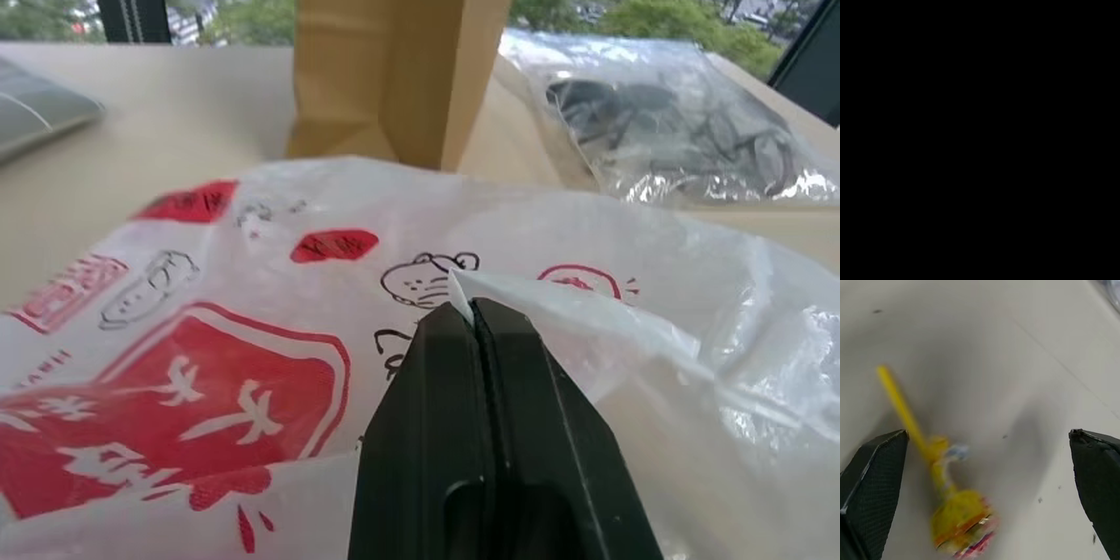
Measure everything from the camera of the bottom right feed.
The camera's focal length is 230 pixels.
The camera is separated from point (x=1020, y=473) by 11.4 centimeters.
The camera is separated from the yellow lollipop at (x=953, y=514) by 8.6 centimeters.
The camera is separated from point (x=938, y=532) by 8.5 centimeters.
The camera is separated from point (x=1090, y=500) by 8.1 centimeters.
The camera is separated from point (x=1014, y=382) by 13.2 centimeters.
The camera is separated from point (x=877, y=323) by 10.3 centimeters.
